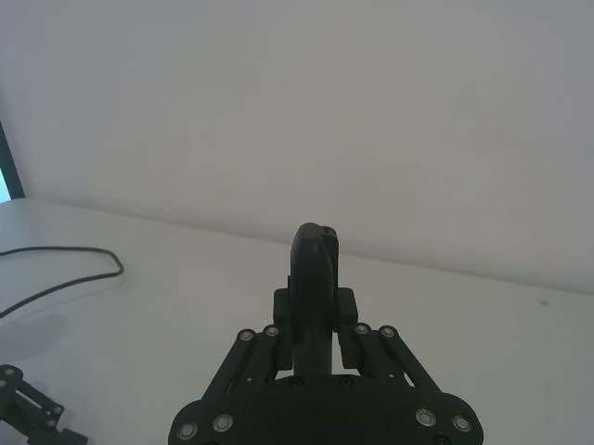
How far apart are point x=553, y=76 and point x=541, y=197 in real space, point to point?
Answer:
roughly 14.3 cm
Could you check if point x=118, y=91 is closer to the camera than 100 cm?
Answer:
yes
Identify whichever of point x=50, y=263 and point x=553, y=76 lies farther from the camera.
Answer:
point x=50, y=263
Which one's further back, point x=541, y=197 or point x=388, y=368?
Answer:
point x=541, y=197
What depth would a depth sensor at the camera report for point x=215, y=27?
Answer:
roughly 48.2 cm
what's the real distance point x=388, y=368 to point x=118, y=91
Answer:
roughly 59.5 cm
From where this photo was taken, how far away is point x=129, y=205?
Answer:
roughly 65.4 cm
